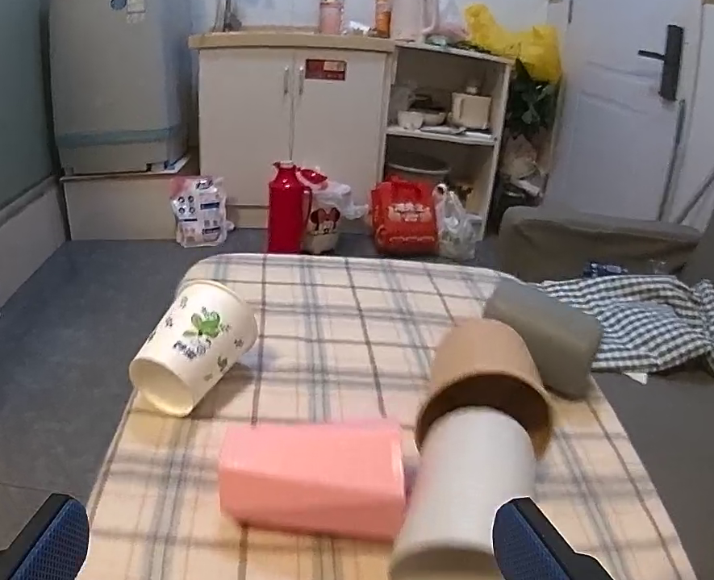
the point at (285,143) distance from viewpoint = 6.0 ft
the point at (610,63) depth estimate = 5.2 ft
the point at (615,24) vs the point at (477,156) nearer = The point at (615,24)
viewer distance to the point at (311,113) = 5.9 ft
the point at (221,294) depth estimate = 1.2 ft
